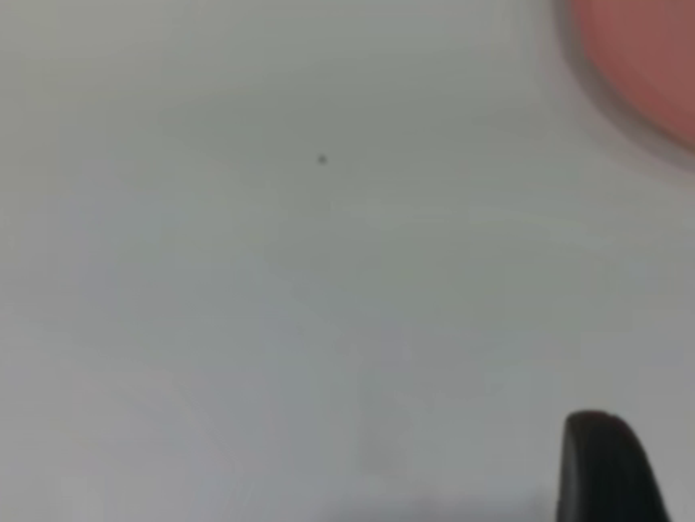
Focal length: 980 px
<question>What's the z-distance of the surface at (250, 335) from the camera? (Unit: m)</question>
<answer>0.433</answer>
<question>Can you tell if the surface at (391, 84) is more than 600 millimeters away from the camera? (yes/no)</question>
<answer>no</answer>
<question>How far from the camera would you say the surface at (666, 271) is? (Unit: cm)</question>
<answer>40.9</answer>
